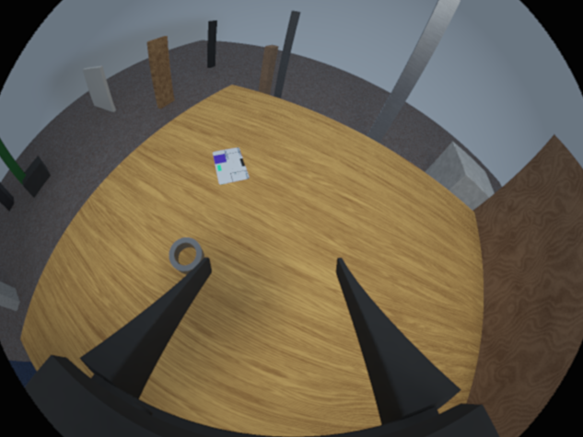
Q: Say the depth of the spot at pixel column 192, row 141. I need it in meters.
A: 0.355 meters
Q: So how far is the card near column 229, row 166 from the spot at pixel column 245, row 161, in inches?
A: 1.2 inches
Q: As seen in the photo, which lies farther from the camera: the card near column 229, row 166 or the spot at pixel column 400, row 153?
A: the spot at pixel column 400, row 153
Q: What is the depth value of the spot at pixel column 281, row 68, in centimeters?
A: 120.6 centimeters
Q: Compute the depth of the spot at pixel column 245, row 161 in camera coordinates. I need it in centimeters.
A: 35.2 centimeters
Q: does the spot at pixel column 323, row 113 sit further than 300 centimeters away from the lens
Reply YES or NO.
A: NO
